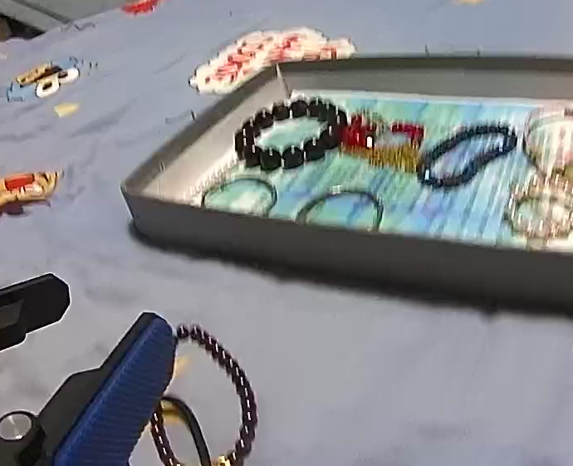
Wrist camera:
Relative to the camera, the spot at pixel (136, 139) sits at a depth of 41.2 centimetres.
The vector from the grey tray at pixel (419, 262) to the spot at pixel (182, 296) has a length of 11.9 centimetres.
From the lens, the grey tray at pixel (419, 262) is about 20.4 centimetres away.
